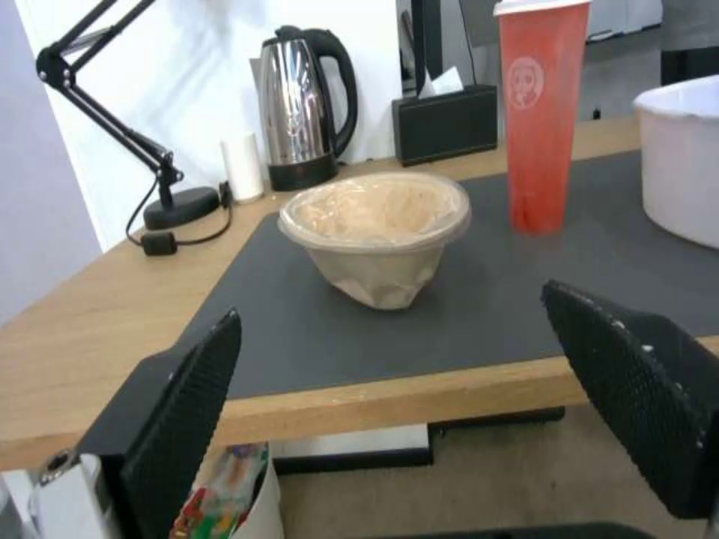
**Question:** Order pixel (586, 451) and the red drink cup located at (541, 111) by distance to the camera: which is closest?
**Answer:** Looks like the red drink cup located at (541, 111).

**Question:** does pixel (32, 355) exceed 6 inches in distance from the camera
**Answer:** yes

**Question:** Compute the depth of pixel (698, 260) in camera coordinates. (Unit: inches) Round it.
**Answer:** Depth: 13 inches.

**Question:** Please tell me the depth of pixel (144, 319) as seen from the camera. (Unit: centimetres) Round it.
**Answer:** About 40 centimetres from the camera.

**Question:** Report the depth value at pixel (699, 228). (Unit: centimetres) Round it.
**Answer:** It's about 34 centimetres away.

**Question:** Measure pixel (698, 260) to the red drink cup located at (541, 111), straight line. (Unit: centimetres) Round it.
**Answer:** ~17 centimetres

